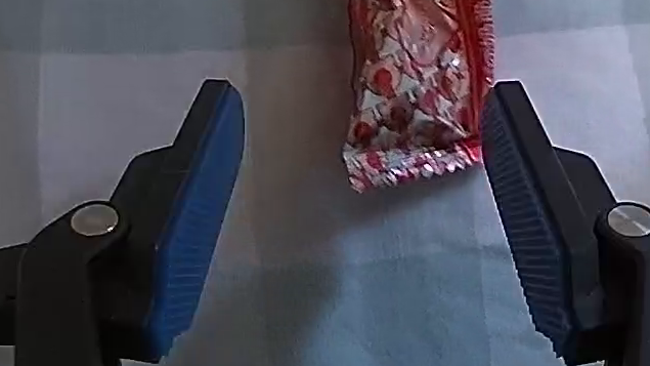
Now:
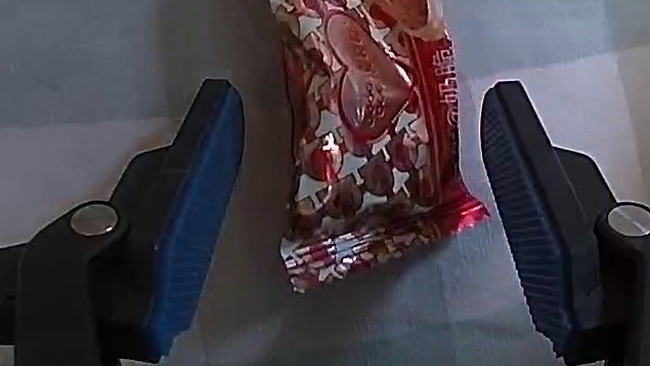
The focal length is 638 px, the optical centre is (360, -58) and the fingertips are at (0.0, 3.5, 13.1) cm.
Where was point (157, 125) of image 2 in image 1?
[235, 58]
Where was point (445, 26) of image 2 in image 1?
out of view
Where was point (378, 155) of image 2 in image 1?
[428, 81]
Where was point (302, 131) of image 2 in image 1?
[366, 56]
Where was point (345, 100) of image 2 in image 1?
[405, 30]
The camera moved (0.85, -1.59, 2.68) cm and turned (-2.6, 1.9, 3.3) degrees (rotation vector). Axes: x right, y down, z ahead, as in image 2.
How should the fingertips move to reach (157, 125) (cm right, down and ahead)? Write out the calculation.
Match in image 1: (235, 58)
Lens distortion: too large to triangulate
Depth ~ 12.7 cm
Right of the camera ~ -4.3 cm
Down from the camera ~ 3.9 cm
From the fingertips = (right, down, depth) - fingertips = (-4.3, 3.9, 12.7) - (0.0, 3.5, 13.1) = (-4.3, 0.4, -0.4) cm
If I closed now, would that point be between the fingertips? maybe
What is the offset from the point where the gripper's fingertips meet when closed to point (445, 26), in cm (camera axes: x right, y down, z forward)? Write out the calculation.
Match in image 1: out of view, so can't triangulate
Depth ~ 13.1 cm
Right of the camera = (x - centre x) * depth / focal length = (445 - 360) * 13.1 / 638 = 1.7 cm
Down from the camera = (y - centre y) * depth / focal length = (26 - (-58)) * 13.1 / 638 = 1.7 cm
From the fingertips = (right, down, depth) - fingertips = (1.7, 1.7, 13.1) - (0.0, 3.5, 13.1) = (1.7, -1.8, 0.0) cm
If I closed now, would that point be between the fingertips? maybe
